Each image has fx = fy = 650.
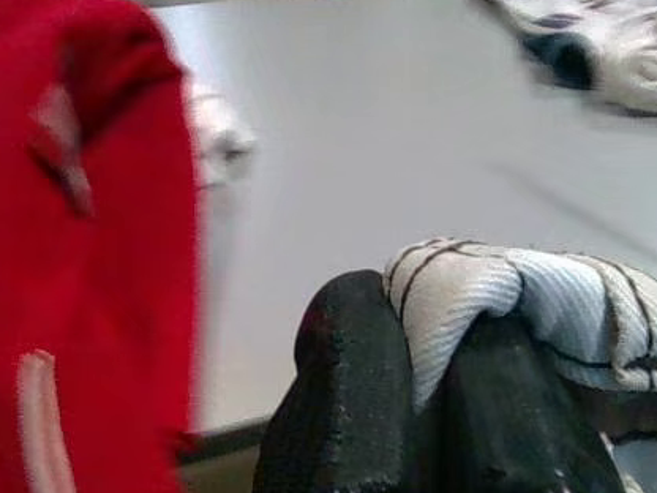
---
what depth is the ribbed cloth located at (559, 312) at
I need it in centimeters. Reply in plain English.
As far as I can tell, the ribbed cloth located at (559, 312) is 7.4 cm from the camera.

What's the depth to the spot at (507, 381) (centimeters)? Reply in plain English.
The distance between the lens and the spot at (507, 381) is 6.4 cm.

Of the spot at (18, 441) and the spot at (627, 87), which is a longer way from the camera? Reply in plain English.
Given the spot at (18, 441) and the spot at (627, 87), the farther one from the lens is the spot at (627, 87).

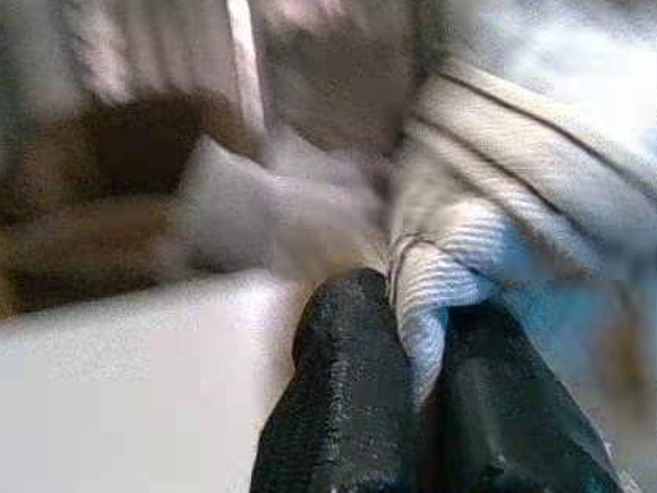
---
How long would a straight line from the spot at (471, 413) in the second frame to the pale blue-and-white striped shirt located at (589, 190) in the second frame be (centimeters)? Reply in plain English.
Going straight from the spot at (471, 413) in the second frame to the pale blue-and-white striped shirt located at (589, 190) in the second frame covers 3.2 cm.

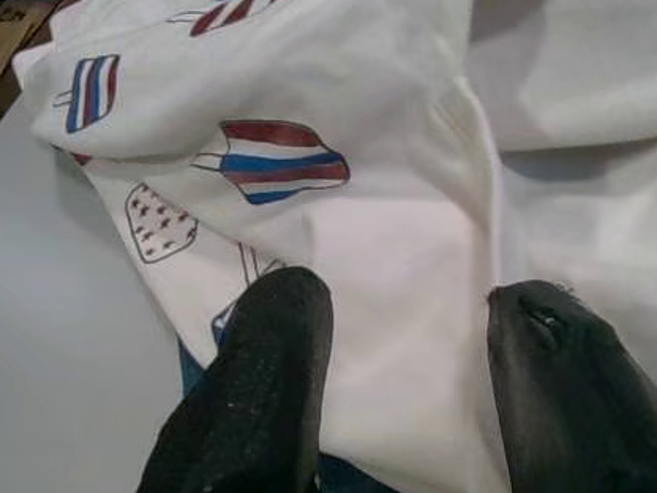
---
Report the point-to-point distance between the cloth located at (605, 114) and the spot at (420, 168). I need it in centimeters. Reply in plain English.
The estimated distance from the spot at (420, 168) to the cloth located at (605, 114) is 4.1 cm.

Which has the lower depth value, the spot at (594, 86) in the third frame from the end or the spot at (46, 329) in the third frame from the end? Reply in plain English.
In the comparison between the spot at (594, 86) in the third frame from the end and the spot at (46, 329) in the third frame from the end, the closer to the camera is the spot at (46, 329) in the third frame from the end.

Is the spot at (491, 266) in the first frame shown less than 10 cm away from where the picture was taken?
yes

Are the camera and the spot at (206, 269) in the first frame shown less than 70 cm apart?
yes

